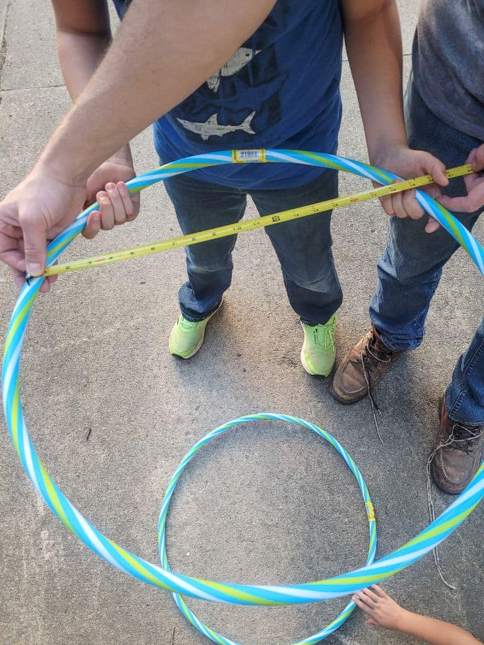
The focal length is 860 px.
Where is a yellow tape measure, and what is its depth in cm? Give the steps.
Position in the image: (248, 222)
Endpoints: (42, 274), (471, 171)
Size in pixels = sqrt((471 - 42)^2 + (274 - 171)^2) = 441 px
Physical size ≈ 77.3 cm
Depth = focal length * physical size / size in pixels = 860 * 77.3 / 441 = 150.7 cm
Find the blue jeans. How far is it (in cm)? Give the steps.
Position in the image: (285, 240)
Endpoints: (180, 225), (333, 263)
Size in pixels = sqrt((333 - 180)^2 + (263 - 225)^2) = 158 px
Physical size ≈ 32.7 cm
Depth = focal length * physical size / size in pixels = 860 * 32.7 / 158 = 178.0 cm
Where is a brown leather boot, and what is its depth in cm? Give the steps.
Position in the image: (362, 368)
Endpoints: (336, 400), (382, 342)
Size in pixels = sqrt((382 - 336)^2 + (400 - 342)^2) = 74 px
Physical size ≈ 18.0 cm
Depth = focal length * physical size / size in pixels = 860 * 18.0 / 74 = 209.2 cm
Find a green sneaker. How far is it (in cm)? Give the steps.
Position in the image: (319, 348)
Endpoints: (316, 375), (331, 316)
Size in pixels = sqrt((331 - 316)^2 + (375 - 316)^2) = 61 px
Physical size ≈ 15.1 cm
Depth = focal length * physical size / size in pixels = 860 * 15.1 / 61 = 212.9 cm
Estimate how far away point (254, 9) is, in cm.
118.3
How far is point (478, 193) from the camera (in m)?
1.461
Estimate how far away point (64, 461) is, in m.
2.063
